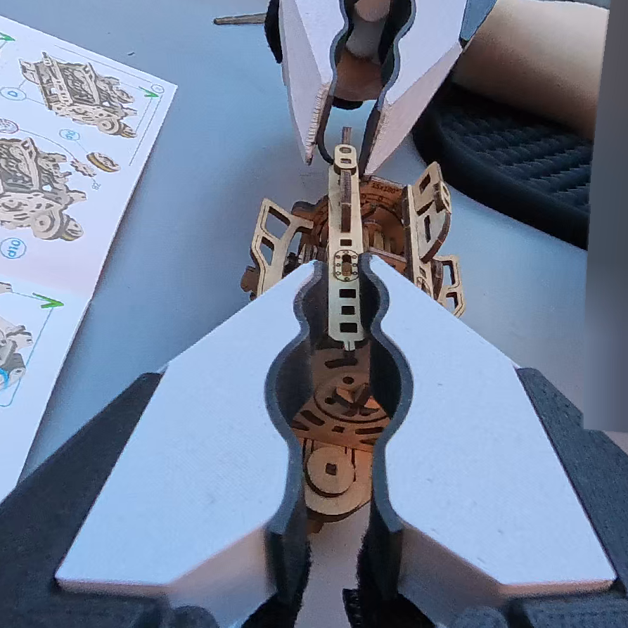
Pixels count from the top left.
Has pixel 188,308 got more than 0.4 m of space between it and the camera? No.
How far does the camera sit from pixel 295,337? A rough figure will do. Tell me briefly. About 0.10 m from the camera.
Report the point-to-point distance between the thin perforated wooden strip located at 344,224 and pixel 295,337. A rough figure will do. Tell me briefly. About 0.07 m.
